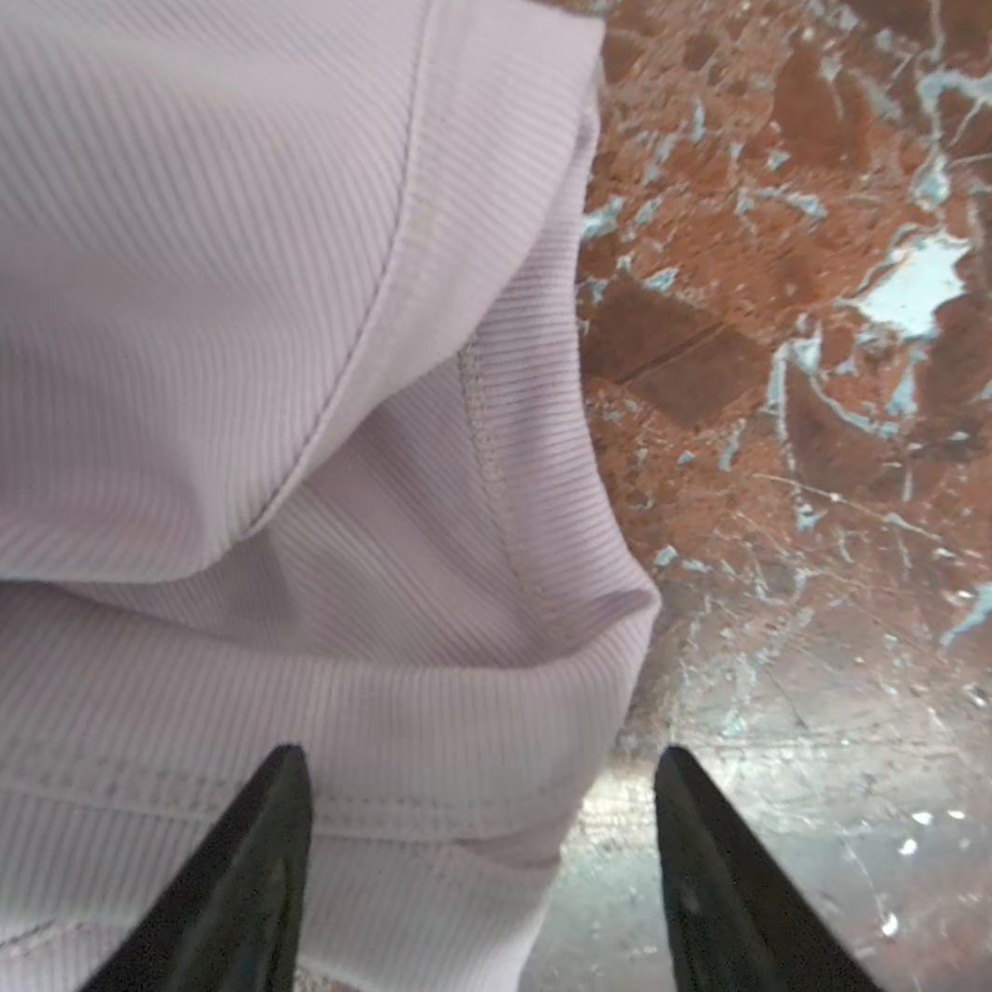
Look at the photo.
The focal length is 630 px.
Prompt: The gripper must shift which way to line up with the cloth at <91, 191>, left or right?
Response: Left

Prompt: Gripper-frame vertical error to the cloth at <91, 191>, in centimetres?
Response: Up 7.8 cm

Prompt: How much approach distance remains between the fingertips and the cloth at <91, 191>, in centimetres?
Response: 1.8 cm

